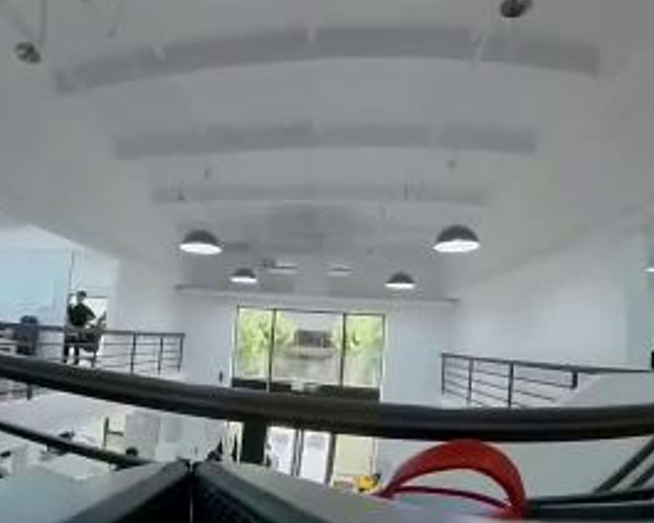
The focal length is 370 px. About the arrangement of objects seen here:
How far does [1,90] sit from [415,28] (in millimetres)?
4183

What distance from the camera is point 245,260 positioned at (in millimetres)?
8090

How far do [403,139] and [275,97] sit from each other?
6.136ft

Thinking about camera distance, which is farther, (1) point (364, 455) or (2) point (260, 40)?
(1) point (364, 455)

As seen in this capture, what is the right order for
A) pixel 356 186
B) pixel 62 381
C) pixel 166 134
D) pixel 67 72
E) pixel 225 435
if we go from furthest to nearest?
pixel 225 435
pixel 356 186
pixel 166 134
pixel 67 72
pixel 62 381

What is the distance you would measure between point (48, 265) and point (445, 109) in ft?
21.667

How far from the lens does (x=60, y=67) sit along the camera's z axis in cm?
295.4

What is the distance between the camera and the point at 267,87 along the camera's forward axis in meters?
4.127

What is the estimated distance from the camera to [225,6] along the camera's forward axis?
291.2cm

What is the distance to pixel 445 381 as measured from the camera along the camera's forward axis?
27.487 ft

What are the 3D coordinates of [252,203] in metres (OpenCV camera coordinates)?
(-1.274, -1.042, 6.509)

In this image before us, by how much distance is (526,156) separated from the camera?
211.88 inches

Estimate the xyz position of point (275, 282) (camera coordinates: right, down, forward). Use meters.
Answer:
(-1.107, 0.456, 8.126)

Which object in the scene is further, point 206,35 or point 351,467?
point 351,467

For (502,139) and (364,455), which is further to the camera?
(364,455)

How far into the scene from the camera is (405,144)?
519.5cm

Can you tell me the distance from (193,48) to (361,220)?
15.868 ft

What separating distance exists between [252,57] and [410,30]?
1551 mm

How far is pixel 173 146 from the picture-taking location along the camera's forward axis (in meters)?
4.970

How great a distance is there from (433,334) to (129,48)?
787.7 centimetres

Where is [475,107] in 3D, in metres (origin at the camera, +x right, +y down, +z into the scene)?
(1.878, -1.859, 4.577)

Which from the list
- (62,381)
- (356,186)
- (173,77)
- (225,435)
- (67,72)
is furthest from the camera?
(225,435)

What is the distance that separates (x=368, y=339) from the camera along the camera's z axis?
8.323 m
